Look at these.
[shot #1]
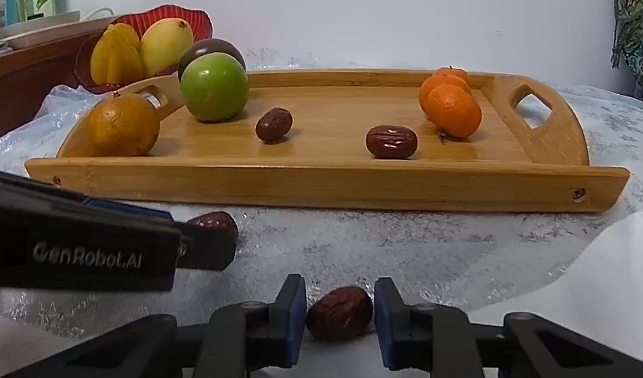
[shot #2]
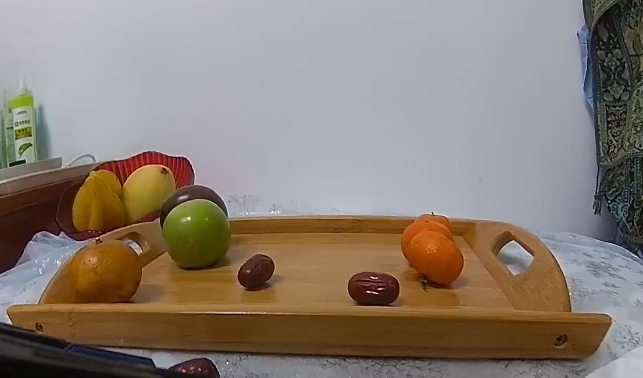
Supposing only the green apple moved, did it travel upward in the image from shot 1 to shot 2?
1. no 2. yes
1
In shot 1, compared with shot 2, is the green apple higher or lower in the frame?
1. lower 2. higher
2
